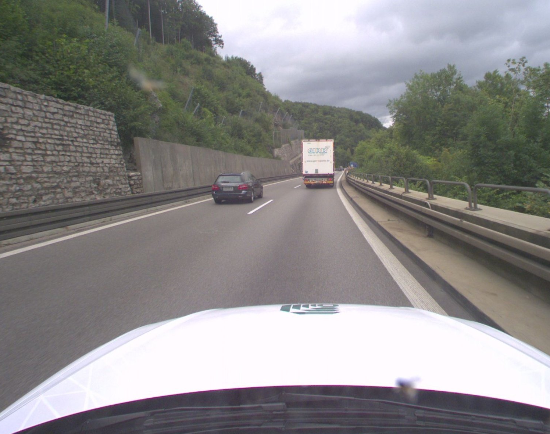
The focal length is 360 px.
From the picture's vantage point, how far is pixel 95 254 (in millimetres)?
7209

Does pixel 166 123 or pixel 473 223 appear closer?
pixel 473 223

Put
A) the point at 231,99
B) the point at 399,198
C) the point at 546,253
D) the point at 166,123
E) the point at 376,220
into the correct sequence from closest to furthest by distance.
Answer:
1. the point at 546,253
2. the point at 399,198
3. the point at 376,220
4. the point at 166,123
5. the point at 231,99

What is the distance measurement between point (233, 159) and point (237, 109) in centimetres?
3575

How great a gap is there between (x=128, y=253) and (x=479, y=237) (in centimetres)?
603

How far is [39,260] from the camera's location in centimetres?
694

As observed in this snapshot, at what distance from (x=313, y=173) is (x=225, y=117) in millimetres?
31929

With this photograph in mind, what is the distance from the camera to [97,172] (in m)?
13.0

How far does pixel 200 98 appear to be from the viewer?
160 feet

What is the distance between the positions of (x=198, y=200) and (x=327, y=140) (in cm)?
1144

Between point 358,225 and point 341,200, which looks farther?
point 341,200

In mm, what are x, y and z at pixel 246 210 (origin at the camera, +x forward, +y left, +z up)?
(14328, 1061, 321)

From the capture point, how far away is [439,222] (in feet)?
19.7

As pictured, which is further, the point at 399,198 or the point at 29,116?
the point at 29,116

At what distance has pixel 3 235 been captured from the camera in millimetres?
8684

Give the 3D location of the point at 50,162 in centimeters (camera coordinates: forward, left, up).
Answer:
(1090, 651, 163)

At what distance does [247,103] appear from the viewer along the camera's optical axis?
67.5m

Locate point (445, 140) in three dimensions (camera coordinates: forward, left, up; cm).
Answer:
(4885, -2487, 1096)

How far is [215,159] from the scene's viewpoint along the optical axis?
2616 cm

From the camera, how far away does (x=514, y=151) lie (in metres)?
16.2

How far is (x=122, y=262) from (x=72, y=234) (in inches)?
157

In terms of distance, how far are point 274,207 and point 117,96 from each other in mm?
9653

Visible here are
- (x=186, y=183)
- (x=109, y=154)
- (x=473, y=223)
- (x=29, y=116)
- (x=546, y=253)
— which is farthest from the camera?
(x=186, y=183)
